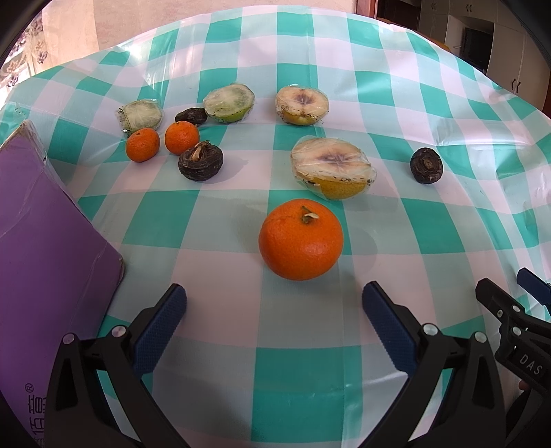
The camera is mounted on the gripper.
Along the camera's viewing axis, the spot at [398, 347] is 6.4 cm out.
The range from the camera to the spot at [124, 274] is 11.9 cm.
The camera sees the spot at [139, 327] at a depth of 6.5 cm.
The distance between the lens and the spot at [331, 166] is 13.5 cm.
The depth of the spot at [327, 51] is 22.3 cm.
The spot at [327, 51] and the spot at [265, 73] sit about 10.0 cm from each other.
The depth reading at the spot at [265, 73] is 23.8 cm.
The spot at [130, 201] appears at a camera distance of 16.1 cm.
